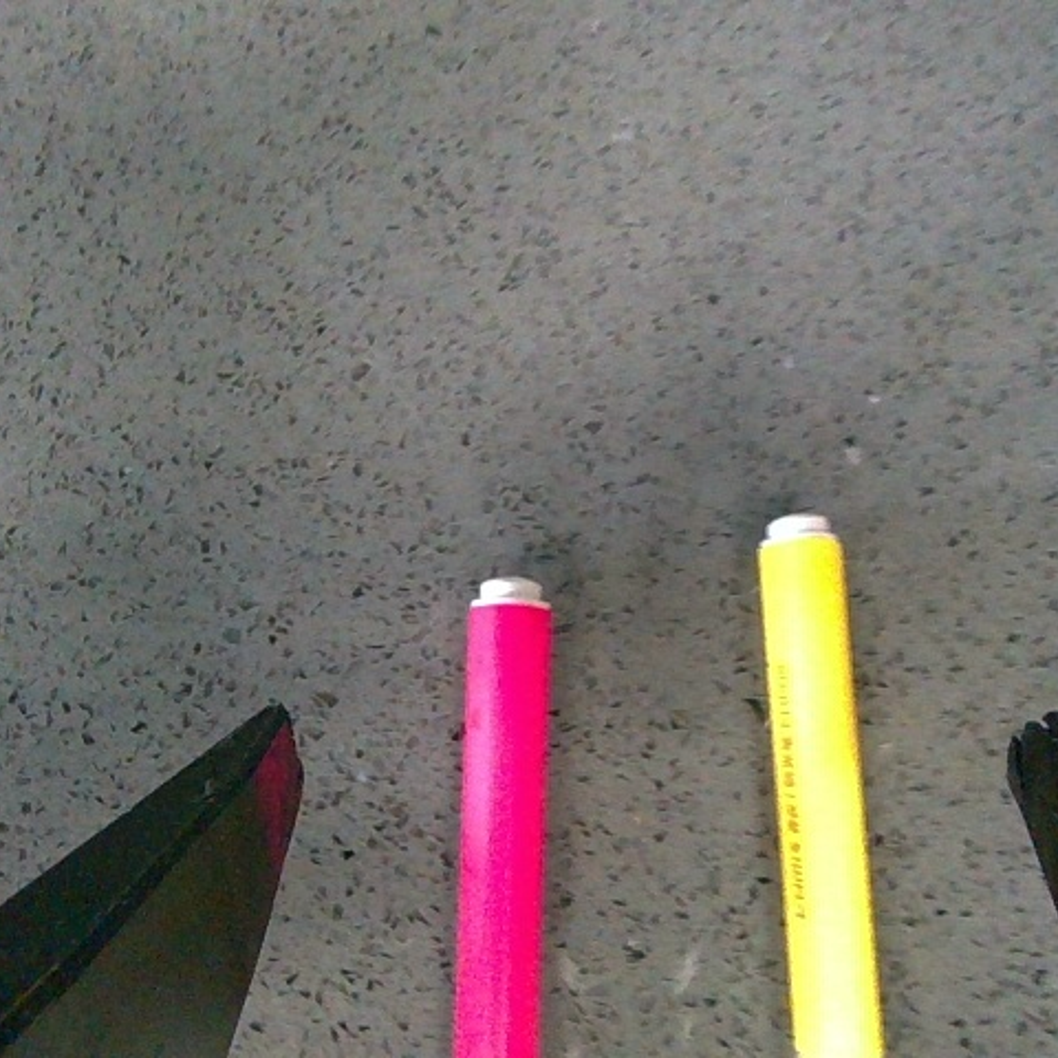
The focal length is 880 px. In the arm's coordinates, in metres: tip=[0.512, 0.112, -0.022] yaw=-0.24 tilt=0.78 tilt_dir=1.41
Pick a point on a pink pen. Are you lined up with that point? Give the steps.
Pink pen: pixel (512, 622)
Where the gripper would land if lowered vertically: (636, 750)
Offset right in the image ≈ -0.023 m
Offset up in the image ≈ 0.023 m
Image right, in the arm's axes = (cos(yaw), sin(yaw)) = (cos(-0.24), sin(-0.24)) = (0.971, -0.238)
Image up, in the arm's axes = (-sin(yaw), cos(yaw)) = (0.238, 0.971)
Move = offset right × image right + offset up × image up = -0.023 × (0.971, -0.238) + 0.023 × (0.238, 0.971) = (-0.017, 0.028) m
New position = tip + move = (0.512, 0.112) + (-0.017, 0.028) = (0.495, 0.140) m
Distance to move = √((-0.017)² + 0.028²) = 0.033 m
Lined up (within 0.02 m)? 0.033 ≥ 0.02, so no
